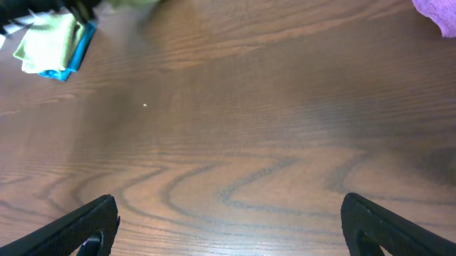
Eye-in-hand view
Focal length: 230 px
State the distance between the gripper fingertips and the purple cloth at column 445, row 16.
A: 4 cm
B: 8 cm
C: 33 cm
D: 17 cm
C: 33 cm
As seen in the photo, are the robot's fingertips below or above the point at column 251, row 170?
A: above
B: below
B: below
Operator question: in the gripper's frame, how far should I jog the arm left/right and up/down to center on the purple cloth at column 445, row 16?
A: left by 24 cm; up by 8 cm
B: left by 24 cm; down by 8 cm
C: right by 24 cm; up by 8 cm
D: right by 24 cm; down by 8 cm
C: right by 24 cm; up by 8 cm
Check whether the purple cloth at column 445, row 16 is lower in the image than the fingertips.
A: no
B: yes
A: no
